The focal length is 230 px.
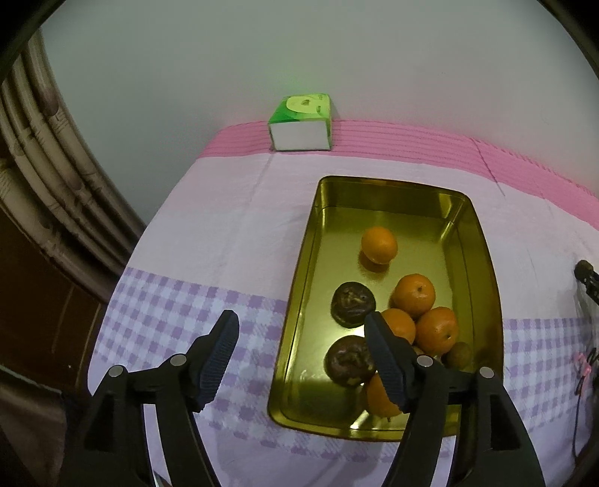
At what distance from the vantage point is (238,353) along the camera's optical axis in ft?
0.623

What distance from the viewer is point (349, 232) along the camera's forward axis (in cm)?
24.9

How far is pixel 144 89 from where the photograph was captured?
1.230 feet

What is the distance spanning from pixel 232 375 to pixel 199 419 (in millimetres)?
58

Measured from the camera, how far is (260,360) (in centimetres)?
18.5

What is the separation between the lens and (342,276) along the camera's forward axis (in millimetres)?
221

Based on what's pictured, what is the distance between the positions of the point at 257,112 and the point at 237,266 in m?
0.374

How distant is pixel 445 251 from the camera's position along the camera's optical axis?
221 millimetres

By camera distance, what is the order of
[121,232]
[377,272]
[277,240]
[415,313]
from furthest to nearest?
1. [121,232]
2. [277,240]
3. [377,272]
4. [415,313]

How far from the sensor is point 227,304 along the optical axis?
0.217 m

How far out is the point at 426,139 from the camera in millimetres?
353

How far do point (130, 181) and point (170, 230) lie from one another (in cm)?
67.1

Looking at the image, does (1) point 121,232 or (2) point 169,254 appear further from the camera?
(1) point 121,232

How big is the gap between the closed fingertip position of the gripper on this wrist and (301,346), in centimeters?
7.4

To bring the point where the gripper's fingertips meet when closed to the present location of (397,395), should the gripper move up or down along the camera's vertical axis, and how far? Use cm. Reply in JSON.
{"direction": "down", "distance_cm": 1.7}

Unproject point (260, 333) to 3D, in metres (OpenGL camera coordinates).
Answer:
(-0.036, -0.073, -0.199)

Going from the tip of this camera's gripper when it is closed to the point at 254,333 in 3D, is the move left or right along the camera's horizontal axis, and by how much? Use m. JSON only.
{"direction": "left", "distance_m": 0.042}

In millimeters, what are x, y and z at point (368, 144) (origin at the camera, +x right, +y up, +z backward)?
(117, 186, -354)

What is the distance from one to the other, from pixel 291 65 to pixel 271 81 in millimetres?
56

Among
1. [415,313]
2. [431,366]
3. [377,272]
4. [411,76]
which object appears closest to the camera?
[431,366]

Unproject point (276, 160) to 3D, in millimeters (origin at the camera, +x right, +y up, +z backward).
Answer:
(-38, 149, -349)

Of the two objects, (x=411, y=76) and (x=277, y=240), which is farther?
(x=411, y=76)

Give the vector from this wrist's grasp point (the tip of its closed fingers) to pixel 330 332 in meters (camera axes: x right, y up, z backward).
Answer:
(0.027, -0.035, -0.062)

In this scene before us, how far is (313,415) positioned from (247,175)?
0.323m

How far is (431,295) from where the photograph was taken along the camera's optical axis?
0.562 ft

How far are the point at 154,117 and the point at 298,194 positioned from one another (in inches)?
20.22
